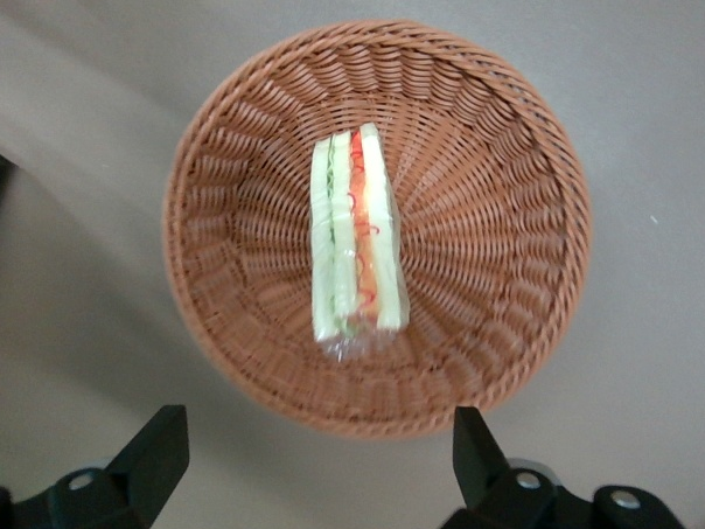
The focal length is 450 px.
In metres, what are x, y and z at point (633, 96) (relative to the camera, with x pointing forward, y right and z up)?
(0.317, 0.199, 0.119)

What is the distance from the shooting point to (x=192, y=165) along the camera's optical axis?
310mm

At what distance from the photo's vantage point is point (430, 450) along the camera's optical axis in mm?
410

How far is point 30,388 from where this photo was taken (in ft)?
1.440

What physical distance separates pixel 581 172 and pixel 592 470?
27.7 cm

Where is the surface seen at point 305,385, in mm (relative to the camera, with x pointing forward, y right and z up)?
(365, -38, -98)

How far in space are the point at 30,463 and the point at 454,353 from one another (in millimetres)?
443

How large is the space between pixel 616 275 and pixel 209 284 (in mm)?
318

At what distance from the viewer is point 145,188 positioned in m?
0.374

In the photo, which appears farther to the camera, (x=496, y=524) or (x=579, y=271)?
(x=579, y=271)

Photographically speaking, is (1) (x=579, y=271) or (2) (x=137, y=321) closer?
(1) (x=579, y=271)

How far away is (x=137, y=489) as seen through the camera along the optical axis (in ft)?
0.377

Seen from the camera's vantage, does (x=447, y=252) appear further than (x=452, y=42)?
Yes

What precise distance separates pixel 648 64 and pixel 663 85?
1.8cm

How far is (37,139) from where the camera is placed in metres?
0.372

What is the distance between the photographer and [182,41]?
1.116ft

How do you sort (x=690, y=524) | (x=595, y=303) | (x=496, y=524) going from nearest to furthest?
1. (x=496, y=524)
2. (x=595, y=303)
3. (x=690, y=524)

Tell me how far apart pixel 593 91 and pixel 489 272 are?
0.148m

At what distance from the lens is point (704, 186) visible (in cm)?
32.7

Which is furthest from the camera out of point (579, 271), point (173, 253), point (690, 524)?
point (690, 524)

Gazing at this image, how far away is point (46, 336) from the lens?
1.385ft

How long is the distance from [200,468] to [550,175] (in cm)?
40.9

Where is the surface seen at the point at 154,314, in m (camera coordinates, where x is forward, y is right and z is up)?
(0.404, -0.176, -0.045)
